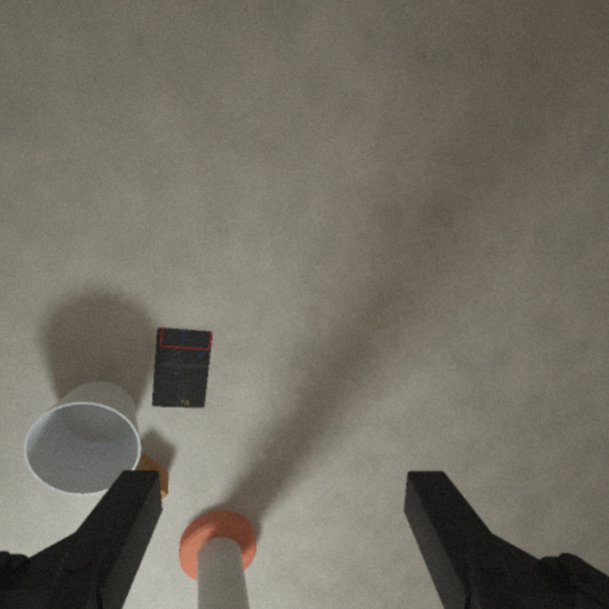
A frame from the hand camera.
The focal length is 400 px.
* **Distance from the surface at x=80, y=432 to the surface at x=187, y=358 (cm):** 13.0
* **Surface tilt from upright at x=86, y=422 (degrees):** 90
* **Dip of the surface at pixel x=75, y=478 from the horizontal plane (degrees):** 80
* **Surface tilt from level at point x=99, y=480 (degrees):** 80
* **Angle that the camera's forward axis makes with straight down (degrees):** 22
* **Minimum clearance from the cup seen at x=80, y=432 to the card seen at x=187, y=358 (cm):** 1.6
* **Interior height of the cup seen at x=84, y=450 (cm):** 6.4
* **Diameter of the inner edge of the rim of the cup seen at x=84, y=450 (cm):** 8.8
